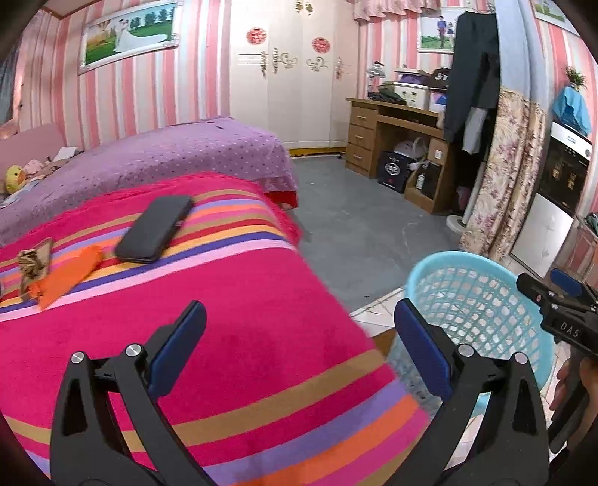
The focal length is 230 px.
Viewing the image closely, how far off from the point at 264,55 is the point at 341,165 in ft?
4.754

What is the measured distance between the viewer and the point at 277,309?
0.657ft

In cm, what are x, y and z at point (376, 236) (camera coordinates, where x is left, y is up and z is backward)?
(-43.2, 0.6, -124.4)

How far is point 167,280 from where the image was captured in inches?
8.59

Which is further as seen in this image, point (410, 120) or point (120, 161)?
point (410, 120)

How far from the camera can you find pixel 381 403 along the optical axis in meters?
0.130

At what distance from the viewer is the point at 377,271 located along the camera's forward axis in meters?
1.007

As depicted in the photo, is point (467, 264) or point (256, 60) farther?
point (256, 60)

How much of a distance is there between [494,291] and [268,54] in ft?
8.374

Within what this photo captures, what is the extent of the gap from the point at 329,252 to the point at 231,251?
883mm

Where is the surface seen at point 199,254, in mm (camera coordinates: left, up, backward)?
(118, -19, -256)

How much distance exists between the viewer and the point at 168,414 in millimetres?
108

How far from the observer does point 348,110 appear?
251.9cm

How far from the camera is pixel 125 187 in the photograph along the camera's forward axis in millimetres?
766

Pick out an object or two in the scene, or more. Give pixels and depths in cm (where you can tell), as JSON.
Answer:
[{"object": "purple bedspread", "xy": [168, 157], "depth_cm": 83.1}, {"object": "basket", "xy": [452, 262], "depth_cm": 29.0}, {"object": "black phone-like case", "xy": [155, 229], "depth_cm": 27.2}, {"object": "orange wrapper", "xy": [67, 275]}, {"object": "small brown crumpled wrapper", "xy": [31, 262]}]

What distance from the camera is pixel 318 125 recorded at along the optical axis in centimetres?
247.5

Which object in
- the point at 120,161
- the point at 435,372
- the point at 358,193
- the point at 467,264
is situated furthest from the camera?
the point at 358,193

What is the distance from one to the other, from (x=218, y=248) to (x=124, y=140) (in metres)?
2.221
